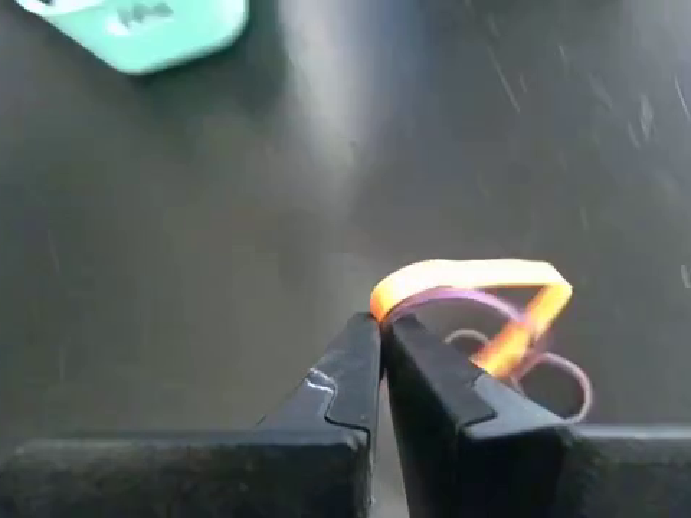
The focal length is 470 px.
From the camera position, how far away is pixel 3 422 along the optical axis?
0.224 meters

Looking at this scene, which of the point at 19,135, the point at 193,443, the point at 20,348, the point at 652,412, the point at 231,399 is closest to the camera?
the point at 193,443

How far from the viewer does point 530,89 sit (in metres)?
0.216

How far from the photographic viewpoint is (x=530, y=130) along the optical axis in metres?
0.210

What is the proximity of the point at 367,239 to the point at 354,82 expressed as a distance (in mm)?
85

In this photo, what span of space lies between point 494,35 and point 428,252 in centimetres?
11.6

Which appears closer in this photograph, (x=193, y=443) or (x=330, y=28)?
(x=193, y=443)

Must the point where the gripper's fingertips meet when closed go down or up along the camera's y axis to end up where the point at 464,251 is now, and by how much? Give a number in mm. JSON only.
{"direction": "up", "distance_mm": 22}

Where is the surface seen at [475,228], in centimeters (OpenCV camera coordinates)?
(5.6, -1.3, 20.2)

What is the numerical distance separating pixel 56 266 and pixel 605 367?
26.1 centimetres

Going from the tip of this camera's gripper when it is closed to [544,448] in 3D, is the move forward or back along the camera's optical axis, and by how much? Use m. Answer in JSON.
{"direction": "back", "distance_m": 0.070}

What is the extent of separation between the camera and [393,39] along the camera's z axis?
24.1cm

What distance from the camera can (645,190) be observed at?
0.191m

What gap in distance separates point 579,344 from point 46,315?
248mm

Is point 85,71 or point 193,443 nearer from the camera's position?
point 193,443

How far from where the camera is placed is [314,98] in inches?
9.48

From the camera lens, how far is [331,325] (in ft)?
0.666

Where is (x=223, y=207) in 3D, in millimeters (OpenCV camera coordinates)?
(-60, -25, 233)

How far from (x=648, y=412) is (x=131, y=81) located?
30.2 centimetres

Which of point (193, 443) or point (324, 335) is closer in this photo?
point (193, 443)

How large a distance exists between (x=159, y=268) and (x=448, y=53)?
178 millimetres

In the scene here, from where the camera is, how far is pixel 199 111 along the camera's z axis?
255 millimetres

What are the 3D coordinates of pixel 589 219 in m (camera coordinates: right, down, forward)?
(0.101, -0.016, 0.193)

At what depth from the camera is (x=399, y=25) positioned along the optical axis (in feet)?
0.797

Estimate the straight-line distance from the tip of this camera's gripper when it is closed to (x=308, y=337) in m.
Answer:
0.099

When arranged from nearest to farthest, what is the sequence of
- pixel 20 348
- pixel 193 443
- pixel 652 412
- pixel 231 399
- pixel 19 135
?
pixel 193 443
pixel 652 412
pixel 231 399
pixel 20 348
pixel 19 135

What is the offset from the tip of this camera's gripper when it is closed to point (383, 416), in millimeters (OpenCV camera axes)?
(4, 44, 78)
